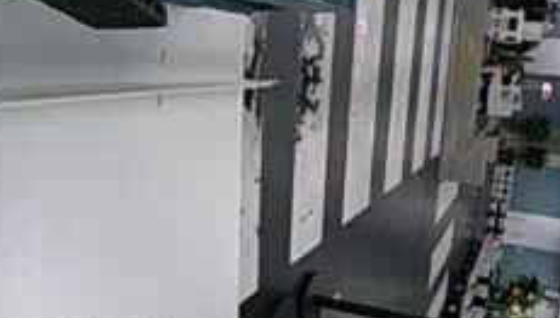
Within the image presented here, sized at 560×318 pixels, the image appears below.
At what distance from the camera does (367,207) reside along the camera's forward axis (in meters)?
3.770

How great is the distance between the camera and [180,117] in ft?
1.693

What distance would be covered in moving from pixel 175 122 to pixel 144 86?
62 mm

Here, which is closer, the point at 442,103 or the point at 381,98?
the point at 381,98

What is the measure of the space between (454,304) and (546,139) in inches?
265.38

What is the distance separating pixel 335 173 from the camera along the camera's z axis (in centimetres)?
309.1

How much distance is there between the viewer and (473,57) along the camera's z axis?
6.764 meters

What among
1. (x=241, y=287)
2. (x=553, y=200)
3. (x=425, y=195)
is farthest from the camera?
(x=553, y=200)

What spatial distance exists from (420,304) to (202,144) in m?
6.408

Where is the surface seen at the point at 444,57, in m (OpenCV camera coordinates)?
(1.850, -1.148, 5.736)

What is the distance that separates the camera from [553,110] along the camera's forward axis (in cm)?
1322.7

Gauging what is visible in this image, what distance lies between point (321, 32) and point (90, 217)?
7.691 feet

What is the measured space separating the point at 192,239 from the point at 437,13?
504.3cm

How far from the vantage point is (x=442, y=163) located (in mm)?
6444

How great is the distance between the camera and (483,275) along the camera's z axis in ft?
33.324

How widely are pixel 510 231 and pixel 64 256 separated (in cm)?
1508.7

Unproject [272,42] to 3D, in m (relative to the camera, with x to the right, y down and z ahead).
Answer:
(-0.022, -0.480, 2.217)

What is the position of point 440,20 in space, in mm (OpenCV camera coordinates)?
(1624, -1408, 5201)

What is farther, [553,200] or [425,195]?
[553,200]

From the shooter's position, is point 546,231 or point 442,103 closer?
point 442,103

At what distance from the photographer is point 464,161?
645.0cm

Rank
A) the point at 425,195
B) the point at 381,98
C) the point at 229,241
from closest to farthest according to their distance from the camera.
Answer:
the point at 229,241 → the point at 381,98 → the point at 425,195

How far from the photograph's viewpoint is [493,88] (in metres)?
8.502
